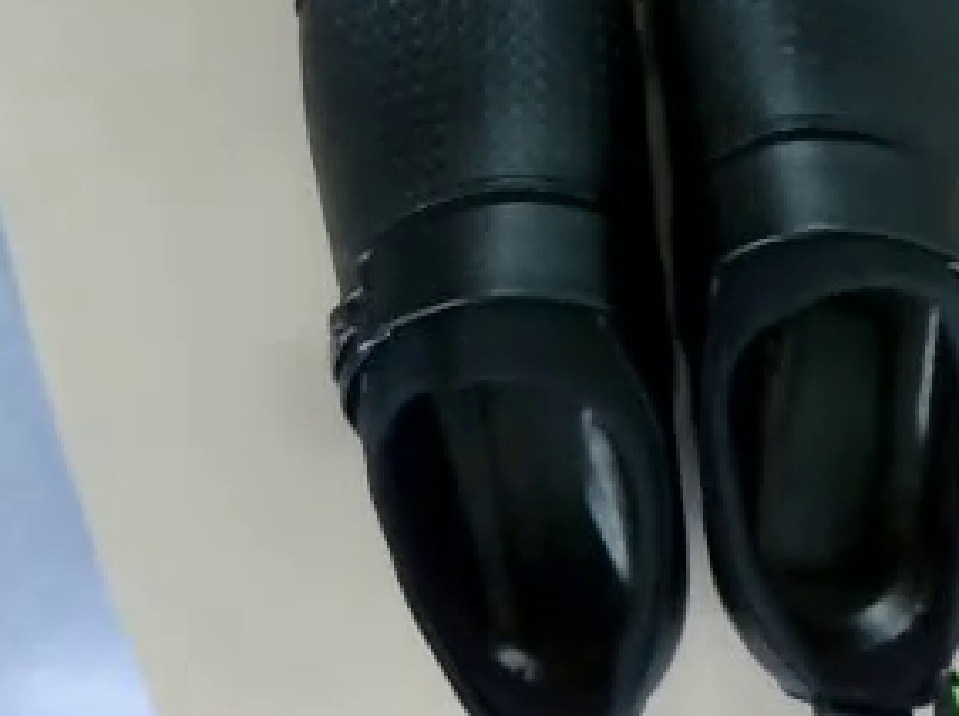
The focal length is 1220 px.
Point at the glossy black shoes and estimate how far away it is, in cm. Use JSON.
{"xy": [486, 206], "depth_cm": 25.5}
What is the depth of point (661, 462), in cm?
26.6
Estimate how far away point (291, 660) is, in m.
0.40
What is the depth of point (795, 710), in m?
0.39
